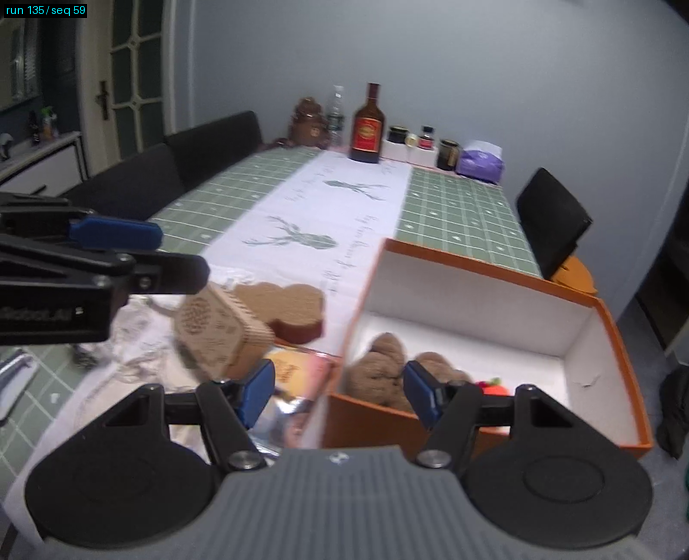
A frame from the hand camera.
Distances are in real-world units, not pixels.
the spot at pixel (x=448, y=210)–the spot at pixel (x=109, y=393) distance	751 mm
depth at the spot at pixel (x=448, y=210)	727 mm
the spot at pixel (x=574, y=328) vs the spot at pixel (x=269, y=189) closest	The spot at pixel (x=574, y=328)
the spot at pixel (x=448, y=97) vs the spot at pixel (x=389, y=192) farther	The spot at pixel (x=448, y=97)
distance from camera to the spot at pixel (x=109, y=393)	284 mm
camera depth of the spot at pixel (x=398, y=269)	373 mm
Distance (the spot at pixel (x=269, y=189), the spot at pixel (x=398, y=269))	468 mm
